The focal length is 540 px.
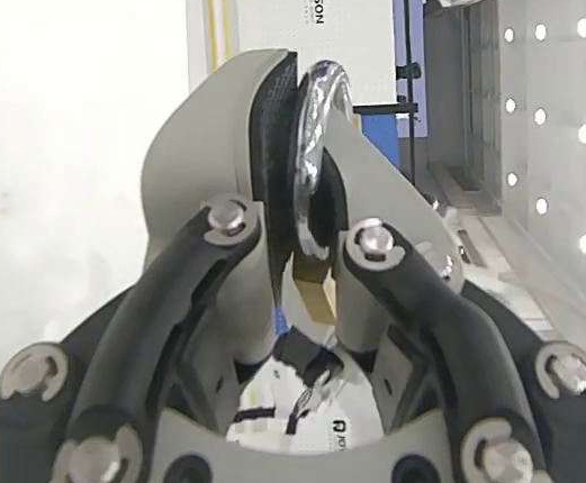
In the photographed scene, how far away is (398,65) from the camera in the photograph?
298.0 cm

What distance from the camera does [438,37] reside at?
7.478 meters

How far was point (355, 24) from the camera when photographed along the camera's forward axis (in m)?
2.848

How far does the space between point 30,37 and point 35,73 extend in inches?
0.93

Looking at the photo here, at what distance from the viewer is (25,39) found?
0.327 m

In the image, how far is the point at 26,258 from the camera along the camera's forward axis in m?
0.361

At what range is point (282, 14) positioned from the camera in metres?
2.889

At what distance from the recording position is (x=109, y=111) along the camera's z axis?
45.6cm

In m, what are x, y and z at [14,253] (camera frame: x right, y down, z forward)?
(-0.173, 0.007, 0.346)

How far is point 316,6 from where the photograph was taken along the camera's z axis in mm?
2840

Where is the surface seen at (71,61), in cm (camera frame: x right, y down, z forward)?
(-16.6, -13.1, 38.5)

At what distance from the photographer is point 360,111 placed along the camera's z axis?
9.887 ft

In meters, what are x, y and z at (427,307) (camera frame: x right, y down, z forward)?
(0.021, 0.010, 0.088)
